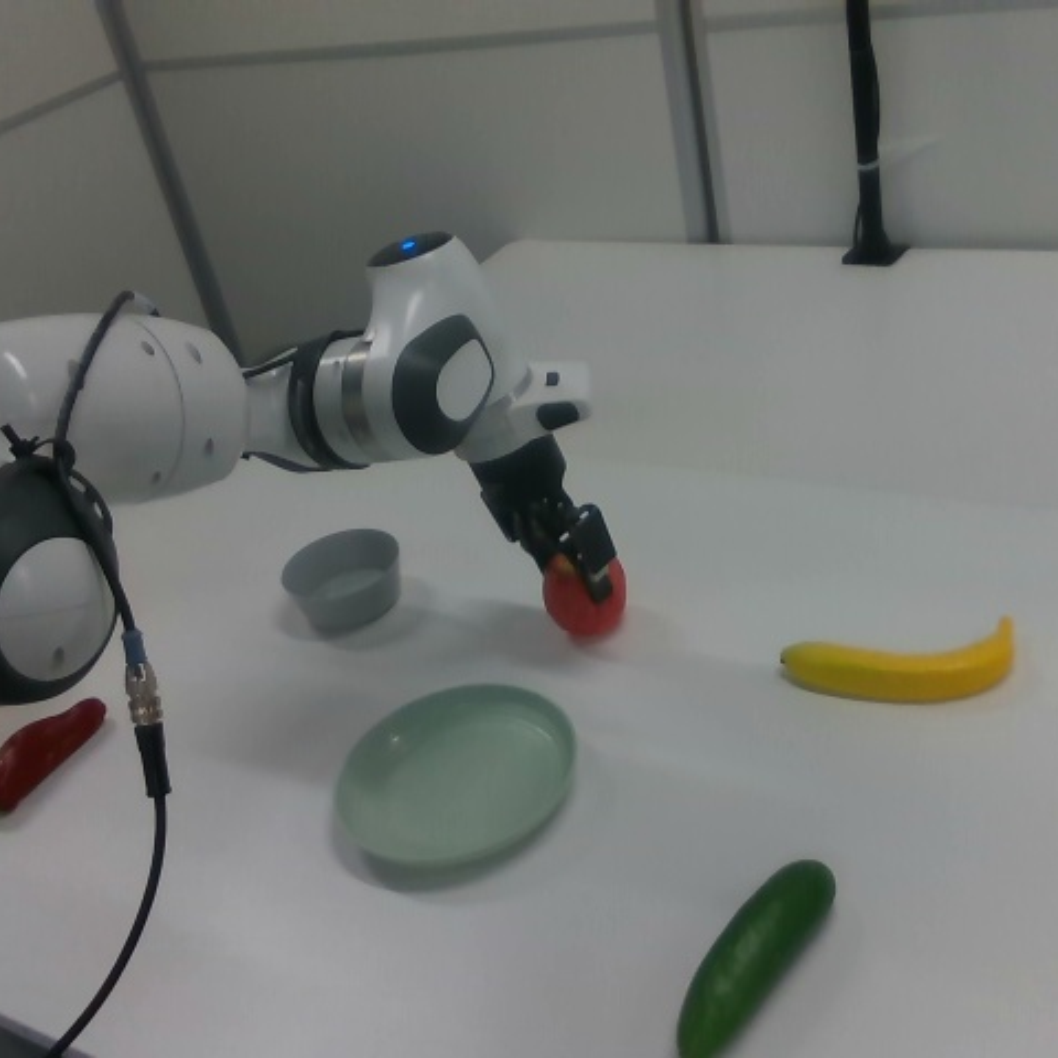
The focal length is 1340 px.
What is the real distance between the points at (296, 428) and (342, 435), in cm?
4.1
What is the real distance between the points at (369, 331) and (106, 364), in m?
0.283
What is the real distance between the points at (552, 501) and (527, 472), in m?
0.036
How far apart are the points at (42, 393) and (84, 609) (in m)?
0.124
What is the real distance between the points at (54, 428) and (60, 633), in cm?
12.1
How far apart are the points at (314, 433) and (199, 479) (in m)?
0.211
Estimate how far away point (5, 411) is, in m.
0.671
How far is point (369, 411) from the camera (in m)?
0.952
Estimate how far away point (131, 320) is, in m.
0.757
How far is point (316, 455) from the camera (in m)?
1.003
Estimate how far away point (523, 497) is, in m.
1.103
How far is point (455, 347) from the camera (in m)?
0.966
